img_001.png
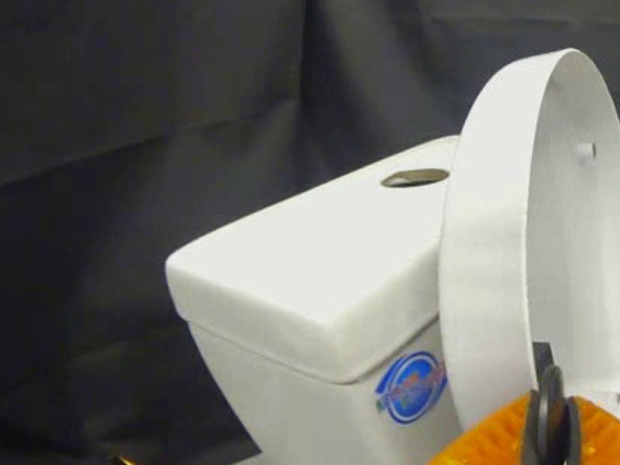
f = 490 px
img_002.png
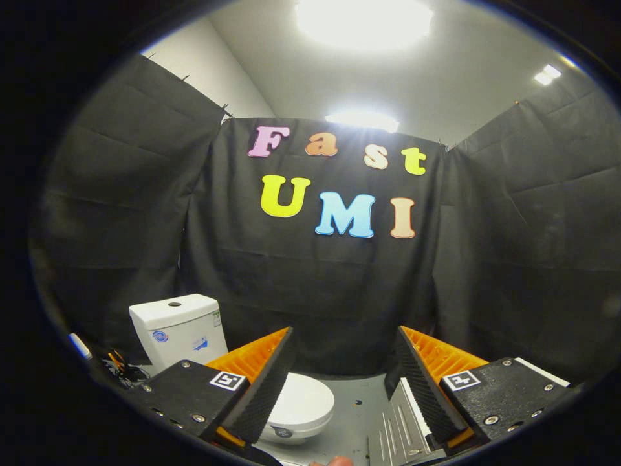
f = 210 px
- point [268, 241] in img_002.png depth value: 1.275 meters
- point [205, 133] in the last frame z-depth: 1.338 meters
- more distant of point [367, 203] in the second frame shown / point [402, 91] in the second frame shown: point [402, 91] in the second frame shown
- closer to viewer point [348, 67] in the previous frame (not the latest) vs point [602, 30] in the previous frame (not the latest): point [602, 30] in the previous frame (not the latest)
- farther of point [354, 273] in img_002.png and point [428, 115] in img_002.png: point [428, 115] in img_002.png
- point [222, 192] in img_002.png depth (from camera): 1.320 meters
